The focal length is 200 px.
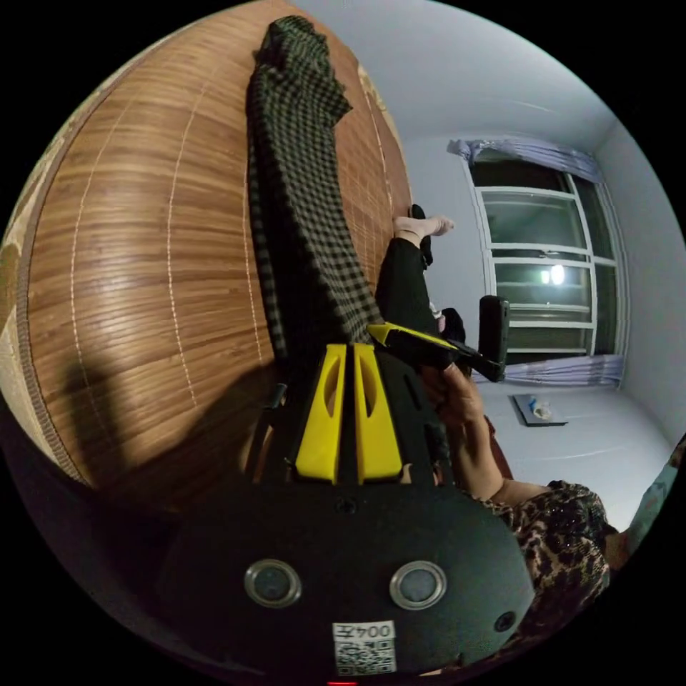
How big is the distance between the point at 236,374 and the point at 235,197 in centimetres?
15.9

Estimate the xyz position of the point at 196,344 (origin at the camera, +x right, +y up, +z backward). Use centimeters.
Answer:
(-10.8, 0.4, -12.2)

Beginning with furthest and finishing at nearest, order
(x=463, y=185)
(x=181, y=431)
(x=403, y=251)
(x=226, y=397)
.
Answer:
1. (x=463, y=185)
2. (x=403, y=251)
3. (x=226, y=397)
4. (x=181, y=431)

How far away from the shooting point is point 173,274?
10.2cm

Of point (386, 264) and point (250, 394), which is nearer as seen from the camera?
point (250, 394)

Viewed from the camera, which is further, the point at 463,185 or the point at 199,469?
the point at 463,185

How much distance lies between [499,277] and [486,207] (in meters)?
0.805

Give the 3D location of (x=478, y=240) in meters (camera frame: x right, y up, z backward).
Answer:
(1.374, 1.140, -1.648)

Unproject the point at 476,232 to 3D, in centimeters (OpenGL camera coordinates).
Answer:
(136.1, 122.4, -162.7)

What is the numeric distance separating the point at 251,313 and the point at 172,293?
0.238 ft

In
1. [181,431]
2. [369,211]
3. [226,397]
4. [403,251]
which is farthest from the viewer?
[403,251]

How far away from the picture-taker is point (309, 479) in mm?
59

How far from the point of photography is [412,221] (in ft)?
2.065

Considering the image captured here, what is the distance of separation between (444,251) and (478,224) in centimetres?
52.1

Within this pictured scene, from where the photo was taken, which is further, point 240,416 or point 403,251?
point 403,251

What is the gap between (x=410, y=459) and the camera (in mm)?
63

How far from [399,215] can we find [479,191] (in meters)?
1.817

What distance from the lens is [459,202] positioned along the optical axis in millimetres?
1589

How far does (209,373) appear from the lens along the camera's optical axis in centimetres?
13.2

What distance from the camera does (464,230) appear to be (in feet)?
5.473

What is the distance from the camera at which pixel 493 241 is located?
1636 mm

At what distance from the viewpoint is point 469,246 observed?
1.701m

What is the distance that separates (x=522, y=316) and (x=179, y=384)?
2.676 m
